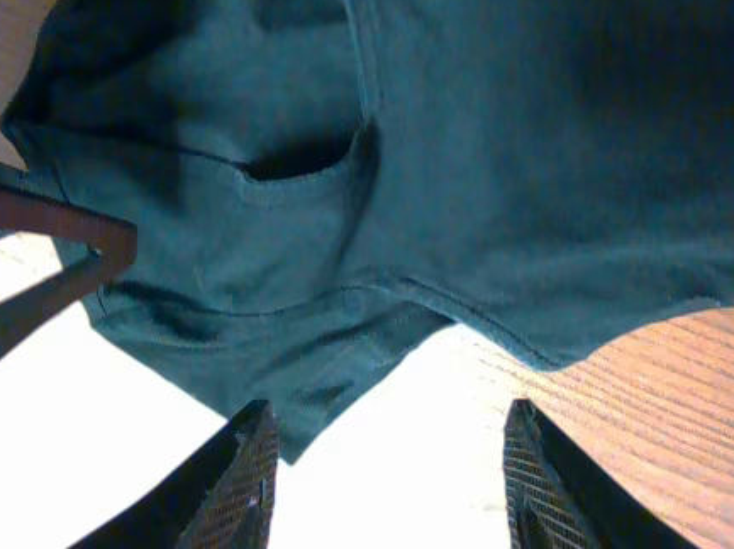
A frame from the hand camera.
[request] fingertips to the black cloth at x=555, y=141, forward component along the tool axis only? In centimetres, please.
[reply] Approximately 10.1 centimetres
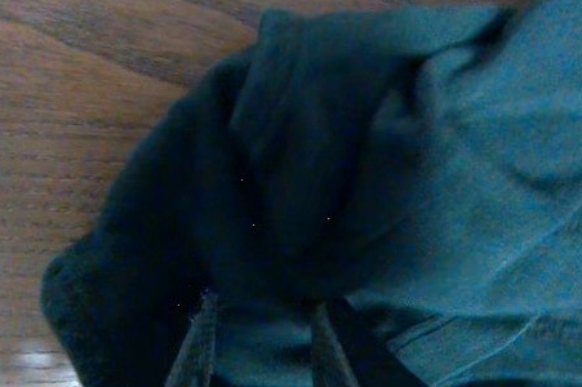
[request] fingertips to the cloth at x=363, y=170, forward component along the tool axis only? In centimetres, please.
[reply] Approximately 1.2 centimetres
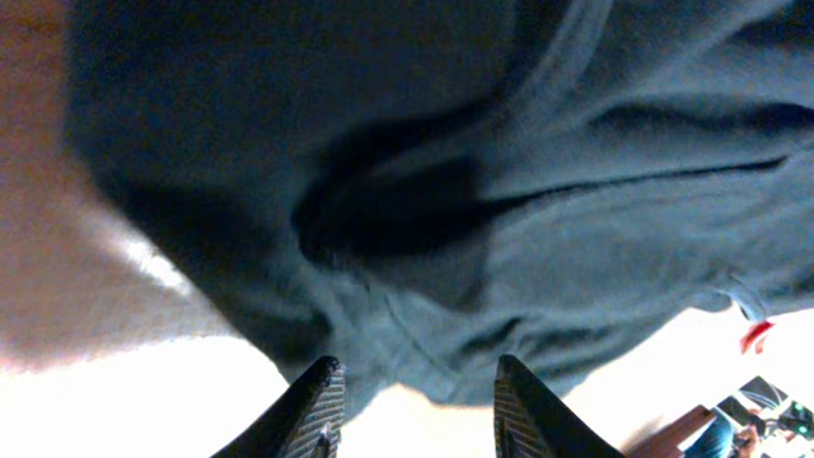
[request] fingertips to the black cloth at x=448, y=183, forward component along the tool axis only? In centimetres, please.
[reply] Approximately 1.0 centimetres
